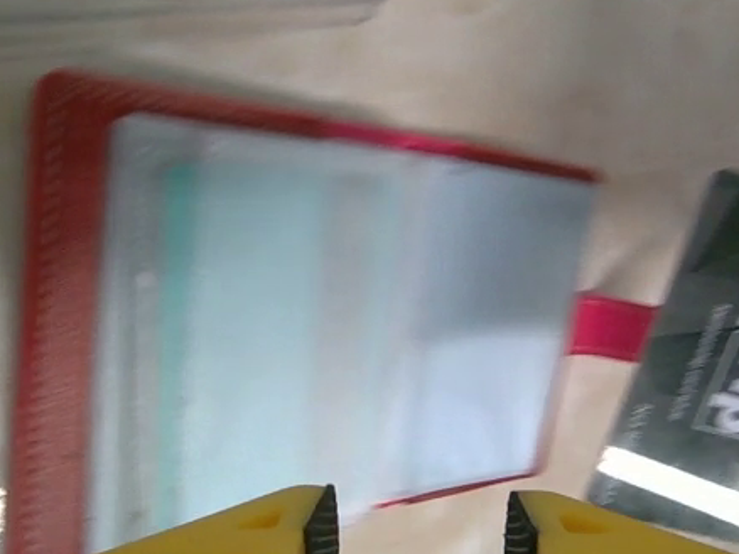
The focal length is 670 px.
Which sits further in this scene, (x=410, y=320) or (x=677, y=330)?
(x=410, y=320)

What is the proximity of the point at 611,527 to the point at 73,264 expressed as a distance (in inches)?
3.99

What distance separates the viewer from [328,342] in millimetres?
156

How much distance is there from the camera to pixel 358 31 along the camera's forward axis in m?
0.155

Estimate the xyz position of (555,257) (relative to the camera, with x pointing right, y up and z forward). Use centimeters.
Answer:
(5.6, 0.6, 19.5)

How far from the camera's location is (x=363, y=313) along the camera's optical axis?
6.33 inches

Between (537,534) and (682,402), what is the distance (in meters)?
0.091

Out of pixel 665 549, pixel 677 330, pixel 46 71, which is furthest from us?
pixel 677 330

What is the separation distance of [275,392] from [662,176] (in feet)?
0.536

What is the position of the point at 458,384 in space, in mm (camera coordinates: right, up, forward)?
(25, -30, 186)

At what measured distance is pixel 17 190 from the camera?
0.125m

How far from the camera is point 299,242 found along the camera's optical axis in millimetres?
146

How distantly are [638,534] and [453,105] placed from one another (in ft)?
0.412

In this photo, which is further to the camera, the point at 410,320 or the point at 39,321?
the point at 410,320

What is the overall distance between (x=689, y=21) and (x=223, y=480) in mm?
209

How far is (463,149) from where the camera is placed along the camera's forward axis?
0.584 feet

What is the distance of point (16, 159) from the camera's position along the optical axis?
12.4cm

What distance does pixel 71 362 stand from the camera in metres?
0.129

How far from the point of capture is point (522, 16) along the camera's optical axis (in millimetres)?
180

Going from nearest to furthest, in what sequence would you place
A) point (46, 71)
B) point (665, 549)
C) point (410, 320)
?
1. point (665, 549)
2. point (46, 71)
3. point (410, 320)

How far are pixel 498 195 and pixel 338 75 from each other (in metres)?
0.055

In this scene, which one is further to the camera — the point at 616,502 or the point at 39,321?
the point at 616,502

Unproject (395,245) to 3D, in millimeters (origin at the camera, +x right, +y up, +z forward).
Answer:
(7, 8, 164)
